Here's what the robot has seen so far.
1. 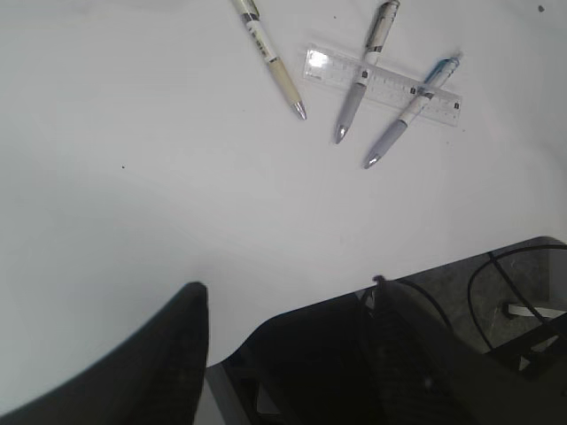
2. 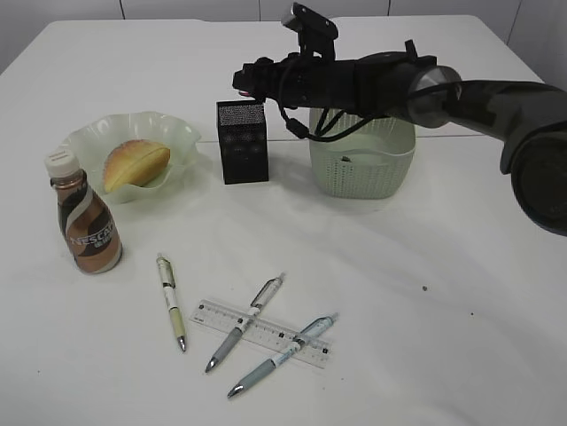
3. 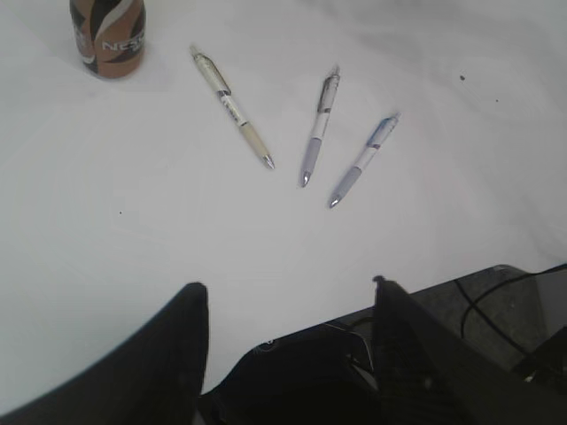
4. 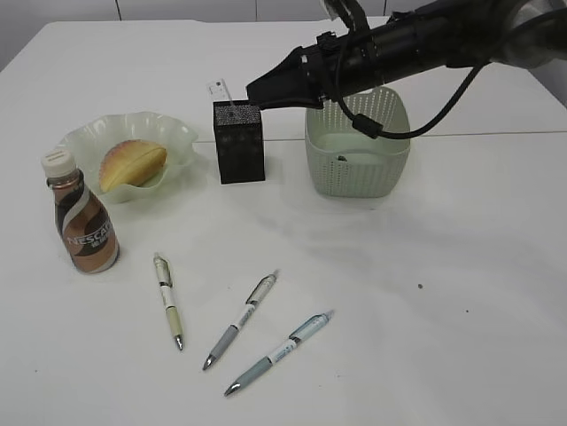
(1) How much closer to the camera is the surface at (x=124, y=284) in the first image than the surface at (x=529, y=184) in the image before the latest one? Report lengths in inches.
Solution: 9.0
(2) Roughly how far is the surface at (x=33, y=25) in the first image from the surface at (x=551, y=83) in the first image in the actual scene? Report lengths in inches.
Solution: 19.0
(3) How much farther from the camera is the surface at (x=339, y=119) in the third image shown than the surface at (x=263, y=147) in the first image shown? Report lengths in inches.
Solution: 4.9
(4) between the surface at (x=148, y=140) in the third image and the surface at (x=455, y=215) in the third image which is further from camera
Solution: surface at (x=455, y=215) in the third image
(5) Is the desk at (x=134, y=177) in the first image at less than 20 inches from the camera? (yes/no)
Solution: Yes
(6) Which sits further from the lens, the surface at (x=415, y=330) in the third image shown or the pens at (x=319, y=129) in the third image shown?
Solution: pens at (x=319, y=129) in the third image shown
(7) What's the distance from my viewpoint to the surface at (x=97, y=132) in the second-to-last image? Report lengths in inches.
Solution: 15.8
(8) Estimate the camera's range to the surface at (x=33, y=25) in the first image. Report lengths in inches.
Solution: 12.0
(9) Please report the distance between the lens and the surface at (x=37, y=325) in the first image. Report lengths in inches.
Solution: 12.4
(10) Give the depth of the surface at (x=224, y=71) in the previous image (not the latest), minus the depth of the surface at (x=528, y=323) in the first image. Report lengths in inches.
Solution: -39.9
